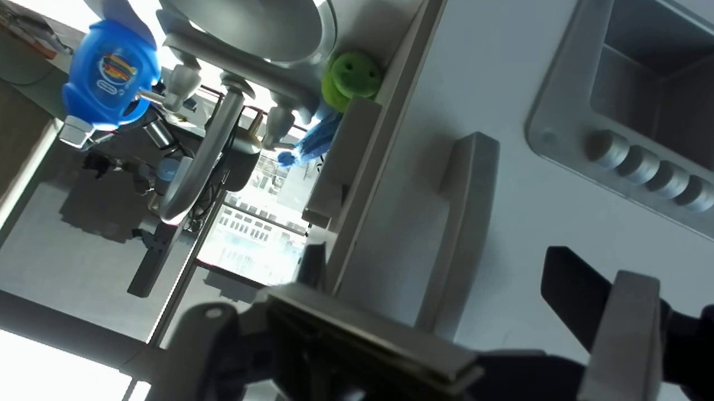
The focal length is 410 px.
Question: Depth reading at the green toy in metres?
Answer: 0.29 meters

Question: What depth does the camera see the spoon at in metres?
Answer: I don't see a spoon.

